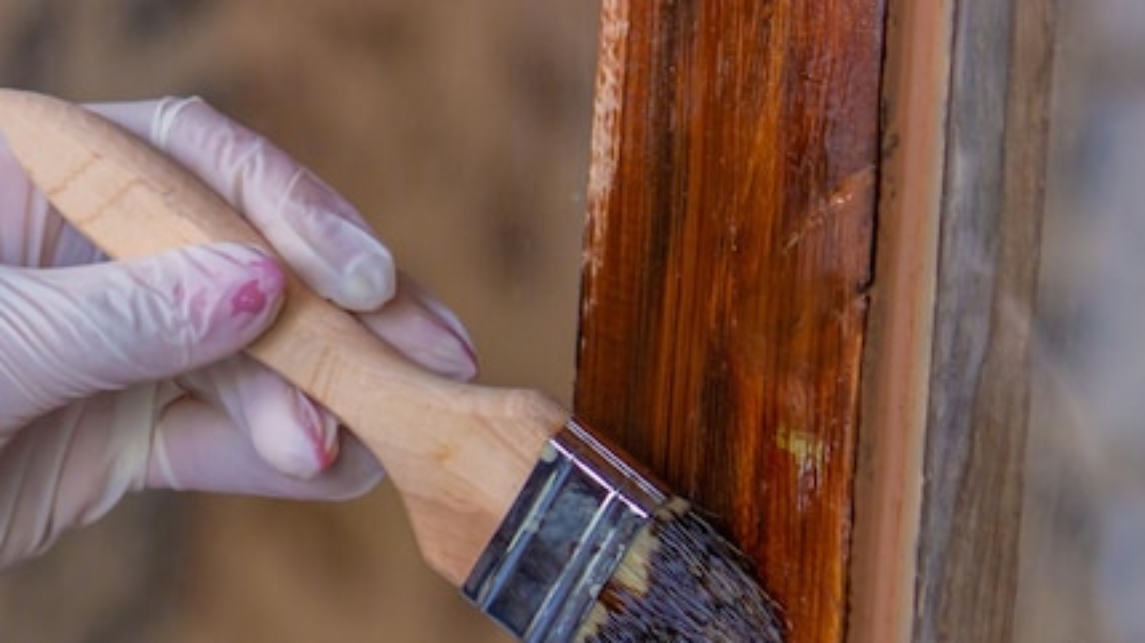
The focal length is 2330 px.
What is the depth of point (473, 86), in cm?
68.9
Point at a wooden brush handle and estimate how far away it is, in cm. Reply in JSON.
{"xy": [305, 340], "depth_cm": 49.3}
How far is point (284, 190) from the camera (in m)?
0.528
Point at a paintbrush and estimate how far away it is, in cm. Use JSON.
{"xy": [476, 476], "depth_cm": 46.6}
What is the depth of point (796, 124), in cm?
46.3
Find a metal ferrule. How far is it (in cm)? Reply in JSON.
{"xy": [561, 542], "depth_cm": 46.1}
